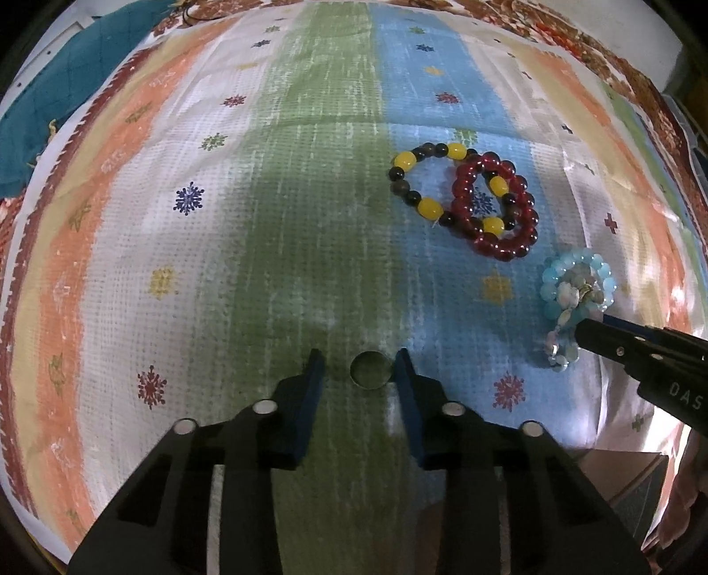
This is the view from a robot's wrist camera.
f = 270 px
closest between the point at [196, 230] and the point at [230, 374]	point at [230, 374]
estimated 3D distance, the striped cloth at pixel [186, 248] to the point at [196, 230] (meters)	0.013
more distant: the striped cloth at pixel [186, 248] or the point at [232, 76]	point at [232, 76]
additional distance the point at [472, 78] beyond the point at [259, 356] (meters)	0.079
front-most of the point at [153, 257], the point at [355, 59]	point at [153, 257]
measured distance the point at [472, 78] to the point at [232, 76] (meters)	0.245
